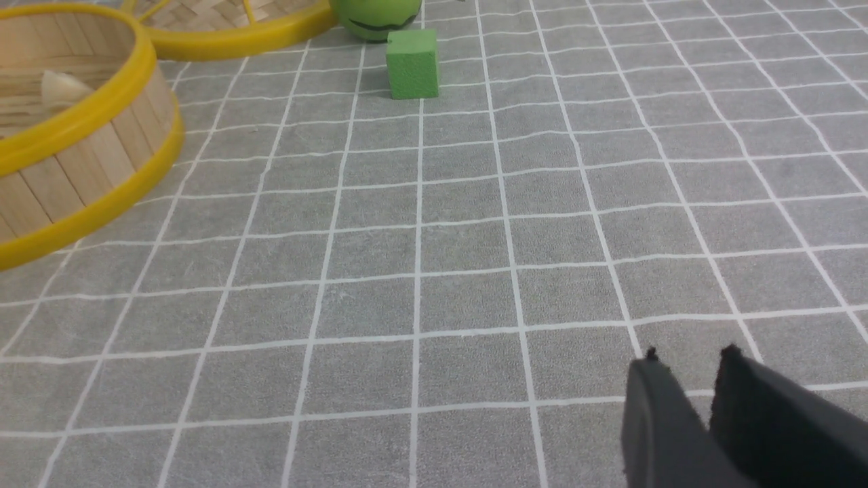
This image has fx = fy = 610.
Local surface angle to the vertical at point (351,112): 90 degrees
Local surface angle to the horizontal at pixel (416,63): 88 degrees
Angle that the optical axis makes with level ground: 41 degrees
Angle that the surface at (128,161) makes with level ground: 89 degrees
